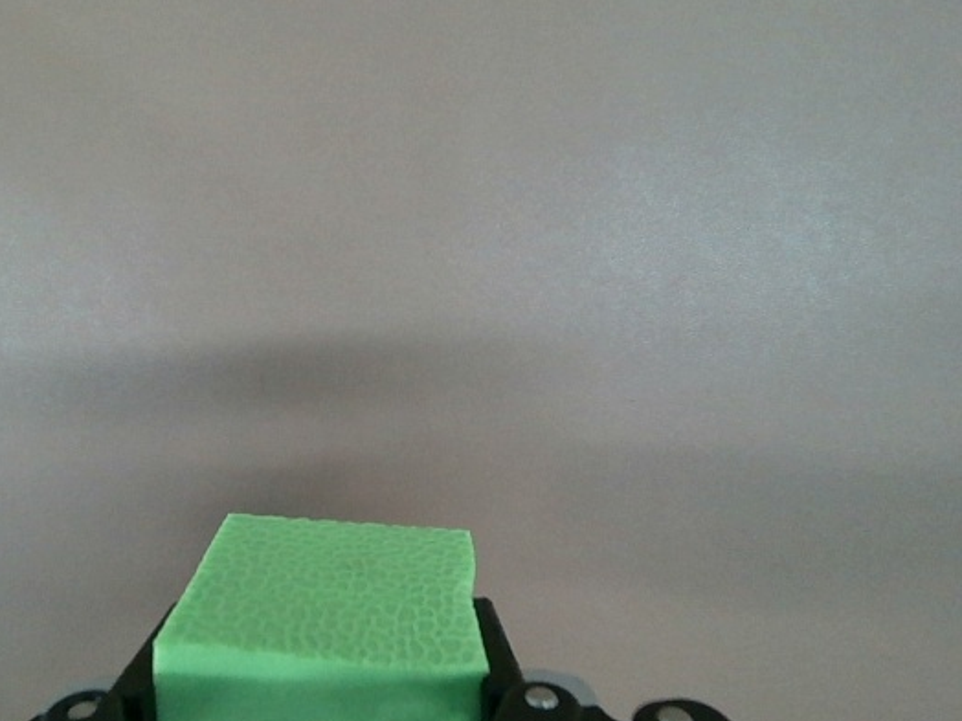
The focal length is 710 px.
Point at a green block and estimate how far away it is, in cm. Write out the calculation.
Position in the image: (320, 652)
Opposite edges: (155, 660), (485, 660)
Size in pixels = 485 − 155 = 330 px
Actual size ≈ 5.9 cm
Distance from the camera = focal length × actual size / size in pixels = 710 × 5.9 / 330 = 12.7 cm
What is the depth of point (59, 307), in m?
0.346
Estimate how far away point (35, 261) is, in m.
0.346
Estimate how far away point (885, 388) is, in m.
0.294
